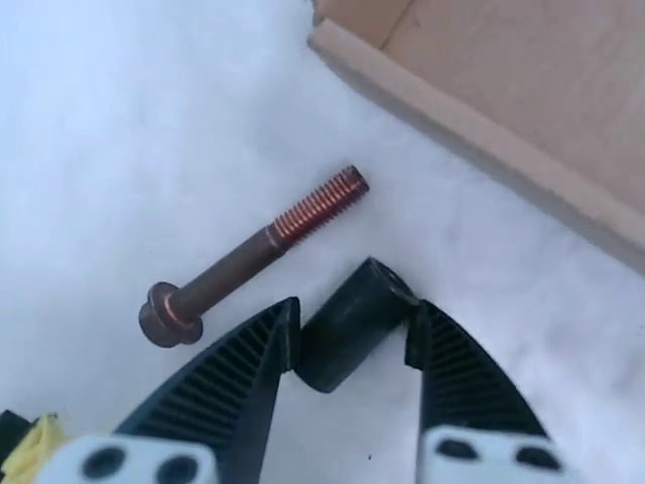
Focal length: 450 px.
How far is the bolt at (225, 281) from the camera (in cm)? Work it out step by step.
Real span ≈ 7.5 cm
Edges: (143, 332), (343, 210)
Apparent span = √((343 − 143)² + (332 − 210)²) = 234 px
Distance from the camera = focal length × real span / apparent span = 450 × 7.5 / 234 = 14.4 cm
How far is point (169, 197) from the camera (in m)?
0.145
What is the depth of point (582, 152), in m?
0.118
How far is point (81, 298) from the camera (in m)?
0.155
